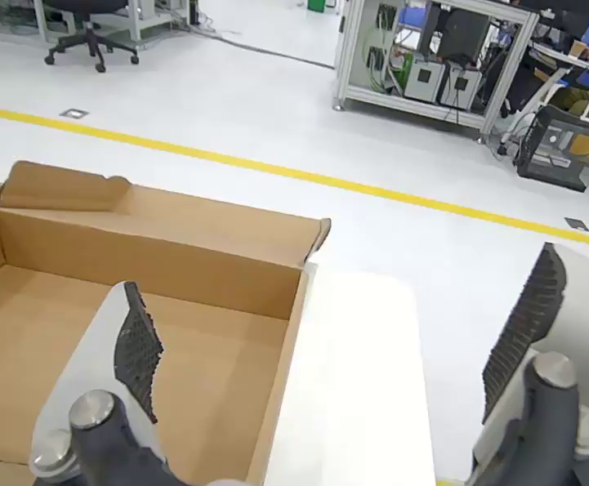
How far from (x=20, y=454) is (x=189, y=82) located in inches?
124.23

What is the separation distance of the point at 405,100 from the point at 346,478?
303.9 centimetres

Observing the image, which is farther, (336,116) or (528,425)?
(336,116)

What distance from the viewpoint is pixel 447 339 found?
135.9cm

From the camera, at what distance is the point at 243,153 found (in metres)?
2.292

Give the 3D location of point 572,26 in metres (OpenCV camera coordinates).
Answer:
(1.783, -1.426, 2.331)

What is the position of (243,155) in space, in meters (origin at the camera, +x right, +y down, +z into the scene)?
(-0.307, -0.480, 2.277)

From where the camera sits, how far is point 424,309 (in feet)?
4.807

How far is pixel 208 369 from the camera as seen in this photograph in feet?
1.169

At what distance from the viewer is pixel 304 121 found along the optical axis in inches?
109.50

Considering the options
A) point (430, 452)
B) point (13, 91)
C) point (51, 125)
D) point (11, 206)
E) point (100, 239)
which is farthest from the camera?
point (13, 91)

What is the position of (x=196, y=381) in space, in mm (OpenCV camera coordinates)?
(-87, 120, 346)

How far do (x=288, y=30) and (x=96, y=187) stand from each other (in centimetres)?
478.4

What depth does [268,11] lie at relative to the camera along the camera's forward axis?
5233 mm

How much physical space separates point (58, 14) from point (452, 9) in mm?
3324

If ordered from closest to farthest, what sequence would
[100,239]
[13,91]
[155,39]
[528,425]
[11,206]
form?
[528,425]
[100,239]
[11,206]
[13,91]
[155,39]

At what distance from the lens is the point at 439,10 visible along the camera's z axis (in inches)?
114.51

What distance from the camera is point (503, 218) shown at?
6.855 ft

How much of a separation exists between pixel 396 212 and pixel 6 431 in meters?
1.851

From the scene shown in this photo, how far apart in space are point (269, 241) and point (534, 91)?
9.879ft

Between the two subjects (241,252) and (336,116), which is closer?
(241,252)

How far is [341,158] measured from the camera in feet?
7.865

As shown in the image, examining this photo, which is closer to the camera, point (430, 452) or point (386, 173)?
point (430, 452)
